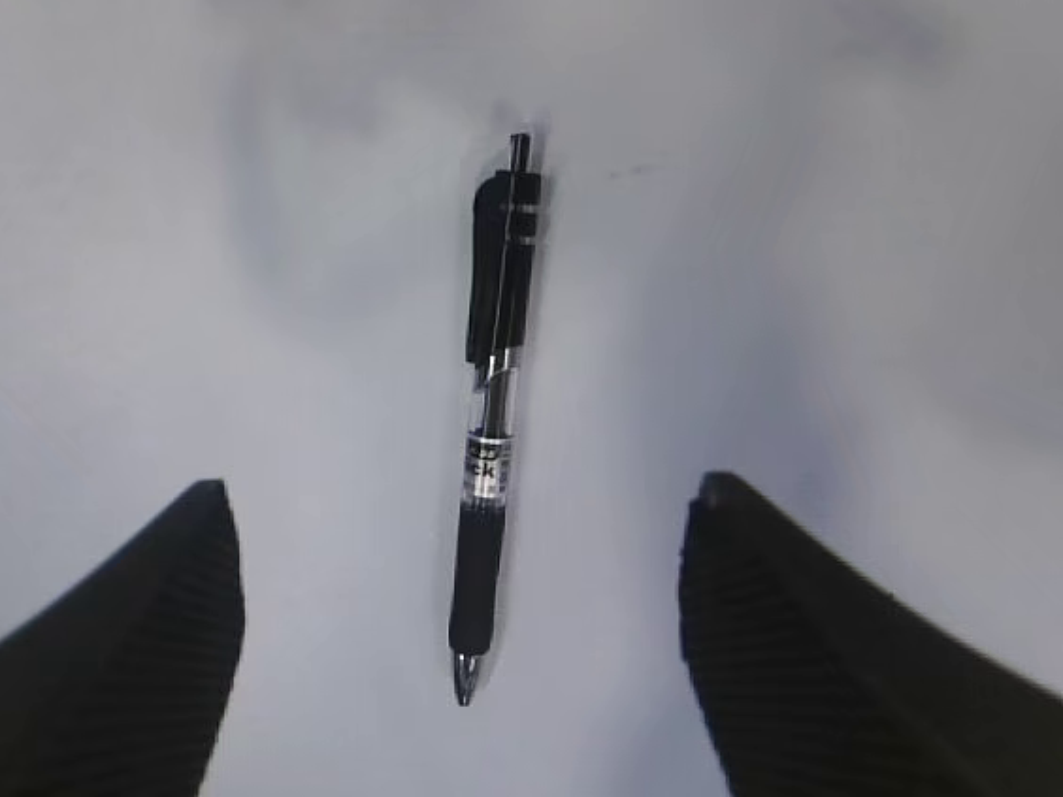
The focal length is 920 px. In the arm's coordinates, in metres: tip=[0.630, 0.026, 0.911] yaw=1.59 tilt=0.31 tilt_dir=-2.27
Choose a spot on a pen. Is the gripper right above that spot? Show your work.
Pen: at (507, 198)
Where the gripper would land: (553, 309)
Gap right in the image ~ -0.011 m
Gap up in the image ~ 0.028 m
Image right, in the arm's axes = (cos(yaw), sin(yaw)) = (cos(1.59), sin(1.59)) = (-0.019, 1.000)
Image up, in the arm's axes = (-sin(yaw), cos(yaw)) = (-1.000, -0.019)
Move = gap right * image right + gap up * image up = -0.011 * (-0.019, 1.000) + 0.028 * (-1.000, -0.019) = (-0.028, -0.012) m
Goal = tip + move = (0.630, 0.026) + (-0.028, -0.012) = (0.602, 0.014) m
Distance to move = sqrt((-0.028)**2 + (-0.012)**2) = 0.030 m
Lined up (within 0.02 m)? 0.030 >= 0.02, so no
